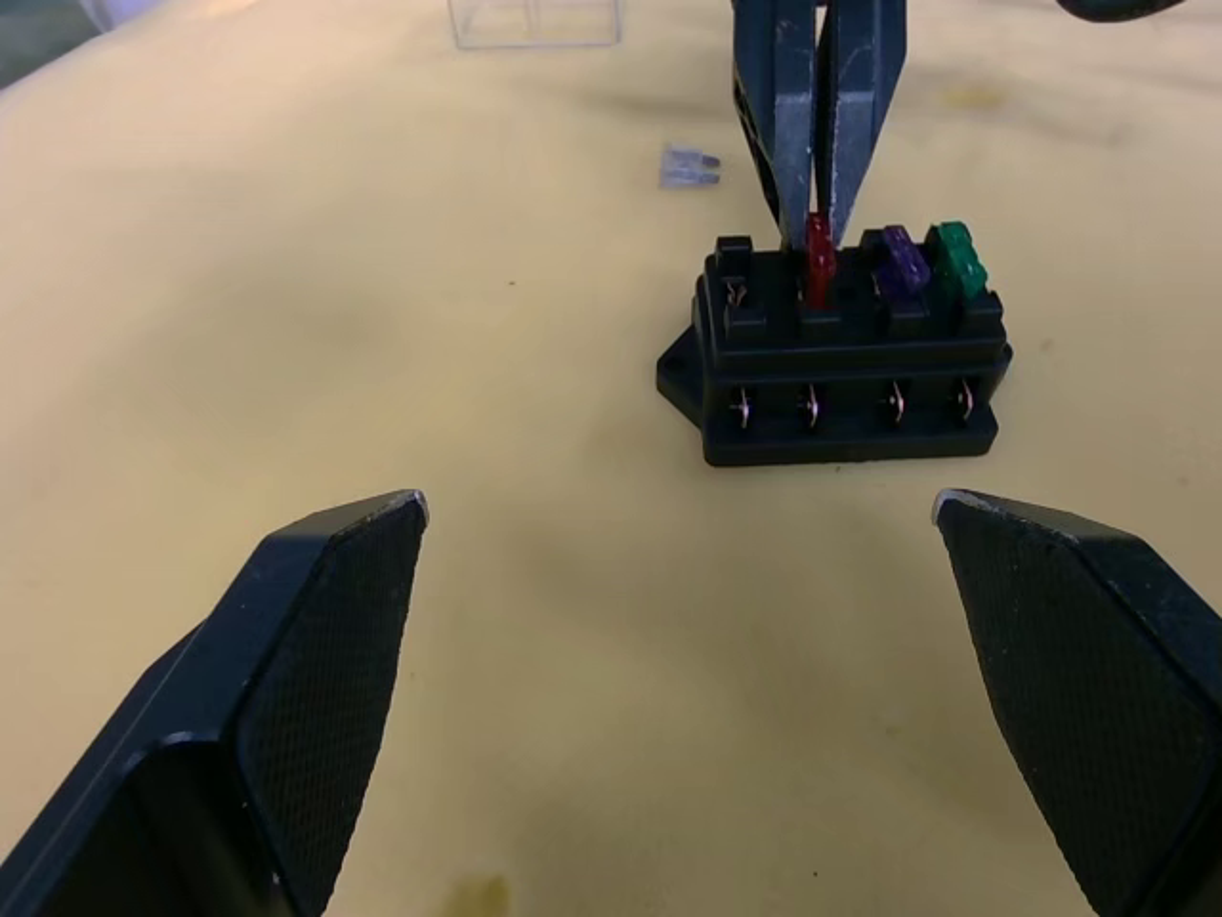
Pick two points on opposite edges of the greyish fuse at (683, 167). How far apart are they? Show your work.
True size ~ 1.7 cm
Edges: (661, 167), (718, 167)
Size in pixels = 718 - 661 = 57 px
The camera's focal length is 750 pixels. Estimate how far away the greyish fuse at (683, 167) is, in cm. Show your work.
Distance = focal length * true size / size in pixels = 750 * 1.7 / 57 = 22.4 cm
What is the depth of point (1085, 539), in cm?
7.5
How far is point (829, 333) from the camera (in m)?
0.15
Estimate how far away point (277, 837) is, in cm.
6.1
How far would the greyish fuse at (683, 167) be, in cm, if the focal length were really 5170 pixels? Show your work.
Distance = focal length * true size / size in pixels = 5170 * 1.7 / 57 = 154.2 cm
